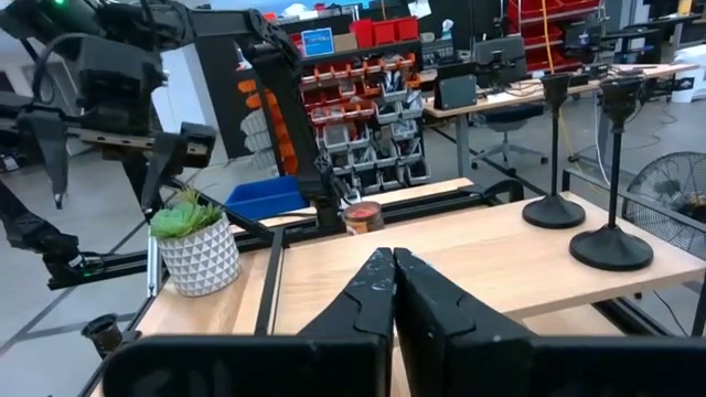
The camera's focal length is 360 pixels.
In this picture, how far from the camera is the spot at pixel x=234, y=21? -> Approximately 54.1 cm.
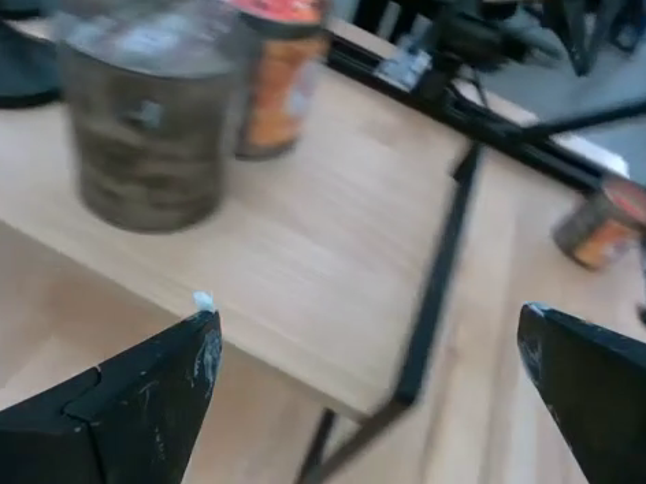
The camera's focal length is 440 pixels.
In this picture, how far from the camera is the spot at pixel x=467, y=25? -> Approximately 59.1 cm.
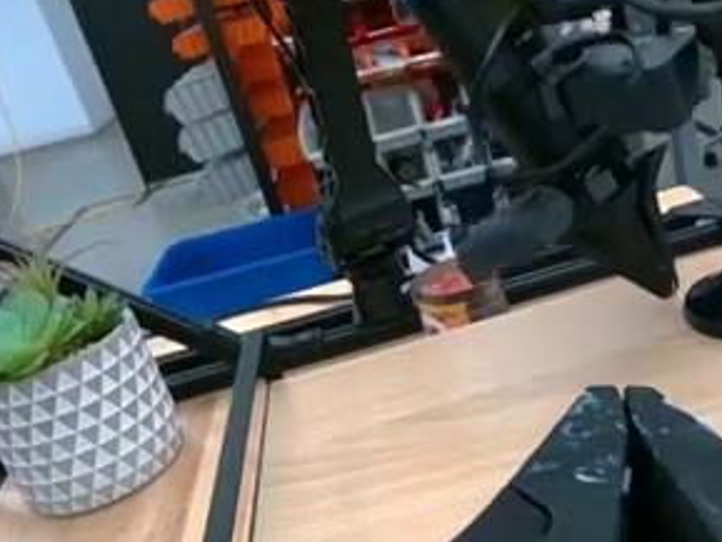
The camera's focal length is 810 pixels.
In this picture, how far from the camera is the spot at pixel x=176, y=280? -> Approximately 272.6 cm.
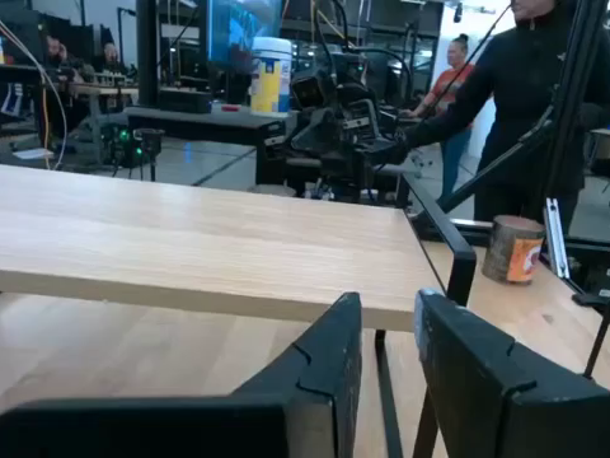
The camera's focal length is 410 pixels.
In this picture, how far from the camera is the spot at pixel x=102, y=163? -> Approximately 432.3 cm.
